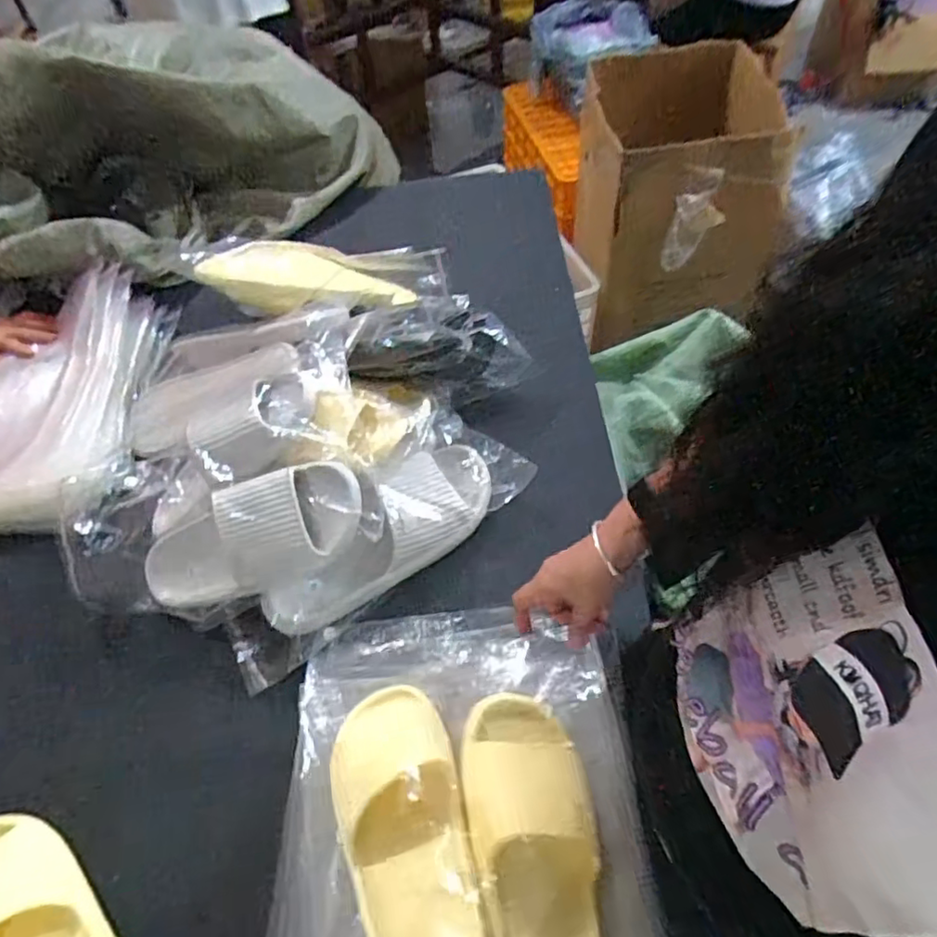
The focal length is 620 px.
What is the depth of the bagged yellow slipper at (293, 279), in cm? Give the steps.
Edge pixels: (202, 283), (395, 283)
Physical size across the view ≈ 24.8 cm
Apparent size = 395 − 202 = 193 px
Distance from the camera = focal length × physical size ÷ apparent size = 620 × 24.8 ÷ 193 = 79.7 cm
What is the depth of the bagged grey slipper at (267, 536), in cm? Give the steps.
Edge pixels: (145, 573), (361, 501)
Physical size across the view ≈ 23.0 cm
Apparent size = √((361 − 145)² + (573 − 501)²) = 228 px
Distance from the camera = focal length × physical size ÷ apparent size = 620 × 23.0 ÷ 228 = 62.5 cm
